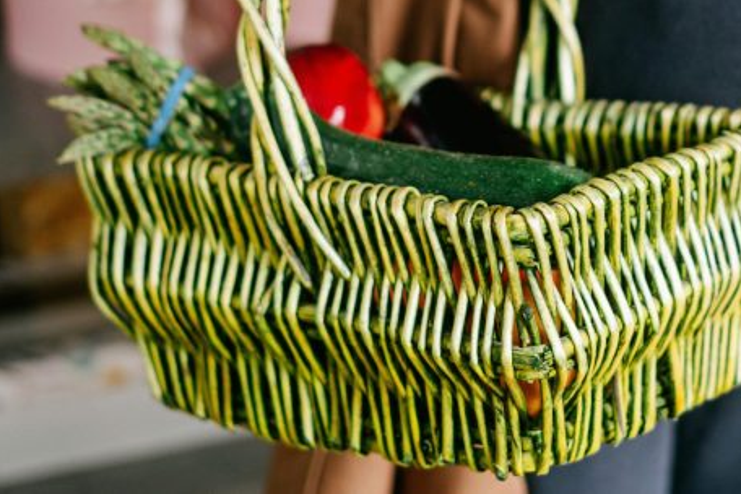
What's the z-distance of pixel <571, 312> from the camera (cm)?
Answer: 151.4 cm
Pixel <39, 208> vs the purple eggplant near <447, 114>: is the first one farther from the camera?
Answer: yes
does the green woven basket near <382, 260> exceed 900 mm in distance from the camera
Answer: yes
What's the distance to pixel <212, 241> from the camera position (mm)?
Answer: 1580 mm
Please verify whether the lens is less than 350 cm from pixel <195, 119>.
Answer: yes
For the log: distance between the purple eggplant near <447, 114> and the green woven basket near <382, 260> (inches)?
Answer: 5.9 in
